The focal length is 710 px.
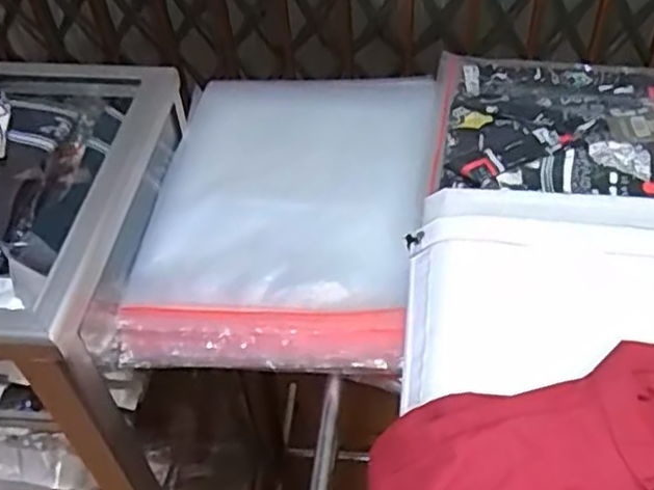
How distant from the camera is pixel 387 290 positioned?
684mm

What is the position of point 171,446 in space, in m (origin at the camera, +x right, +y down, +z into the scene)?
(-0.196, 0.255, 0.902)

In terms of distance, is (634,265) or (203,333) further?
(203,333)

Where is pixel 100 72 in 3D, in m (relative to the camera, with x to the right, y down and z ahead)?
(-0.252, -0.192, 0.798)

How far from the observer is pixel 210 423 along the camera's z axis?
1351 mm

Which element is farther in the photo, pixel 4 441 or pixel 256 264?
pixel 4 441

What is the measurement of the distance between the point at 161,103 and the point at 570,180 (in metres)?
0.435

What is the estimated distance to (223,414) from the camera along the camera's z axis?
135.5 centimetres

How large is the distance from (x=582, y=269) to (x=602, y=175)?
6.42 inches

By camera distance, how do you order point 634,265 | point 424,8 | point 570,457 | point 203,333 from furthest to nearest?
1. point 424,8
2. point 203,333
3. point 634,265
4. point 570,457

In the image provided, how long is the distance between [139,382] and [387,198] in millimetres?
329

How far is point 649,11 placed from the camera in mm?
1550

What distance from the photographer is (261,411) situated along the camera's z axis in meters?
1.382

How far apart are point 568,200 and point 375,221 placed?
7.73 inches

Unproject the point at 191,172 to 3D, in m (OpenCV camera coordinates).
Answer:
(-0.153, -0.082, 0.812)

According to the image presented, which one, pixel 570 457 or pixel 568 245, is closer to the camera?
pixel 570 457

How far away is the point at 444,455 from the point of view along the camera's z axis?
0.470m

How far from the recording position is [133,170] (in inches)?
27.42

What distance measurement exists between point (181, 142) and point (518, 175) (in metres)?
0.387

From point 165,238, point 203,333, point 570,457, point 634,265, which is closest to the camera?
point 570,457

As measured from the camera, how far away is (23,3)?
172.0 cm

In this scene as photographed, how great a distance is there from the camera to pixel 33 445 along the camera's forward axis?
2.668ft

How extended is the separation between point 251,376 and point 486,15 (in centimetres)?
96.1
